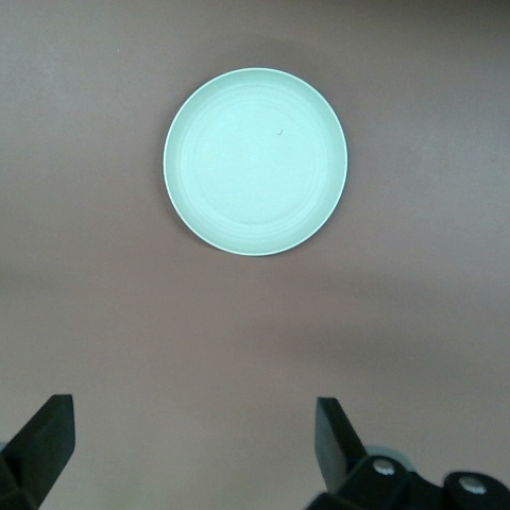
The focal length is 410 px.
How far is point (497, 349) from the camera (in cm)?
57.1
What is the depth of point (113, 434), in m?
0.611
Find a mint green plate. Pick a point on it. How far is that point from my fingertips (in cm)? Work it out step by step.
Where the fingertips would meet: at (198, 406), depth ~ 16.4 cm
Mint green plate: at (255, 149), depth ~ 51.6 cm
Ahead = object depth - fingertip depth = 51.6 - 16.4 = 35.2 cm
Right of the fingertips ~ 4.8 cm
Down from the fingertips ~ -19.5 cm
Straight-line distance = sqrt(ahead**2 + right**2 + down**2) = sqrt(35.2**2 + 4.8**2 + (-19.5)**2) = 40.5 cm
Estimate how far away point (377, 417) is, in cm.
59.6
